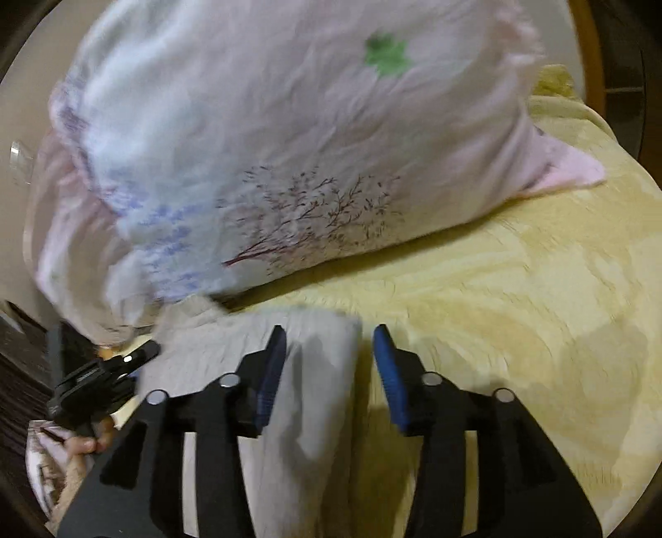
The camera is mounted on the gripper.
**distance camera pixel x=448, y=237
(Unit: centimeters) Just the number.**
16.6

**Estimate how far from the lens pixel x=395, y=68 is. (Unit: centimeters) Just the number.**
8.6

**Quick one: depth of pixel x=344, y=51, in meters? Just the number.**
0.083

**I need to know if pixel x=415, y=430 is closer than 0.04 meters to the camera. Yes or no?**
No.

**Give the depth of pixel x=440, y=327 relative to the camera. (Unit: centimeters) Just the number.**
14.0

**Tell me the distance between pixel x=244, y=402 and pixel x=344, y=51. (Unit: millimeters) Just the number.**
147

